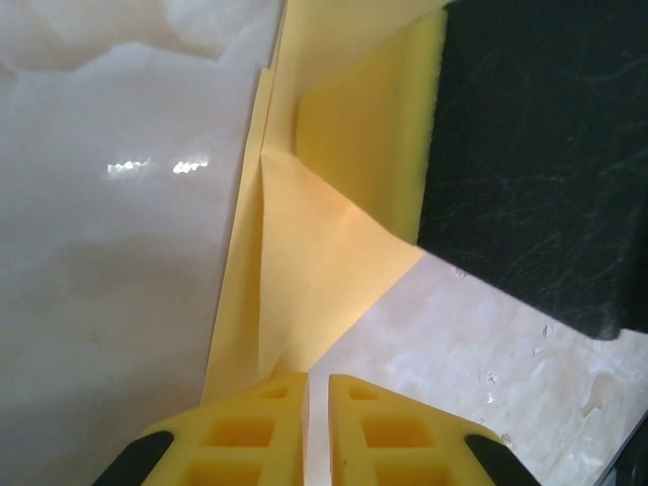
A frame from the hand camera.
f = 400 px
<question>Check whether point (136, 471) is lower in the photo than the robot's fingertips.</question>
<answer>yes</answer>
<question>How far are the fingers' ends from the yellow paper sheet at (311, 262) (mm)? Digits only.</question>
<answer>31</answer>
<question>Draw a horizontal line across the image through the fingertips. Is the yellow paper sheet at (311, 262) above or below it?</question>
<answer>above</answer>
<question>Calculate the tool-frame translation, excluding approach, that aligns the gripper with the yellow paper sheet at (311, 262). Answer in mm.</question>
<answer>2 left, 25 up</answer>
